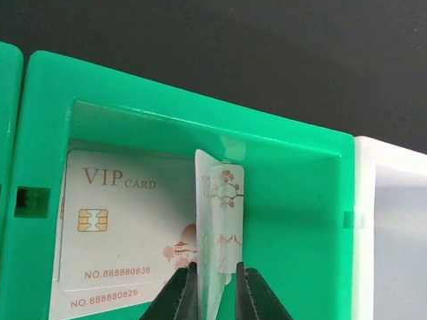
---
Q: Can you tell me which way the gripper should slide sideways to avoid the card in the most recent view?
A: Right
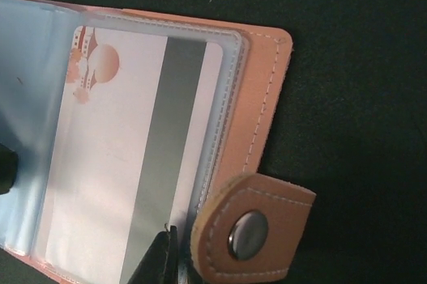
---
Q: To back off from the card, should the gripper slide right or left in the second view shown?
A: Right
